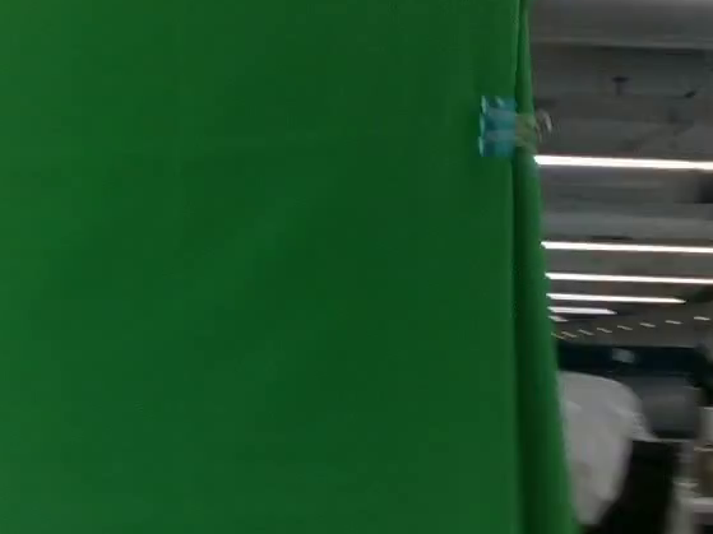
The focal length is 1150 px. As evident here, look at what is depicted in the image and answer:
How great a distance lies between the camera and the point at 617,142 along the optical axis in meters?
6.130

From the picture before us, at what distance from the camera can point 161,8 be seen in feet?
2.271

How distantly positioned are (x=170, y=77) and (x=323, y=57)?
0.092m

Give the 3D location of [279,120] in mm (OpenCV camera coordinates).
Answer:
(-46, -87, 693)

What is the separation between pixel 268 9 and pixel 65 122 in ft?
0.454

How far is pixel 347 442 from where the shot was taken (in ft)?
2.234

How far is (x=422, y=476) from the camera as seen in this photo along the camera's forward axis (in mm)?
683

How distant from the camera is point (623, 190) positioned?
646.7cm

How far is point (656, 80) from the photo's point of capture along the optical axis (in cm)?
599.1

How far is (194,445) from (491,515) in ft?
0.590

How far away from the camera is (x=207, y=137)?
2.257ft

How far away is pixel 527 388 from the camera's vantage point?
70.3cm

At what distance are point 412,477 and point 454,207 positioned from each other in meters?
0.162

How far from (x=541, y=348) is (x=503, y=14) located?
201 mm

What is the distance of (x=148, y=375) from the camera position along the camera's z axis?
0.674 meters

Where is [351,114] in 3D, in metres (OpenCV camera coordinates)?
(-0.003, -0.091, 0.697)

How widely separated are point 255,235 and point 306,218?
0.105ft

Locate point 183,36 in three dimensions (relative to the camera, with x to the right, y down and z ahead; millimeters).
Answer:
(-104, -138, 692)
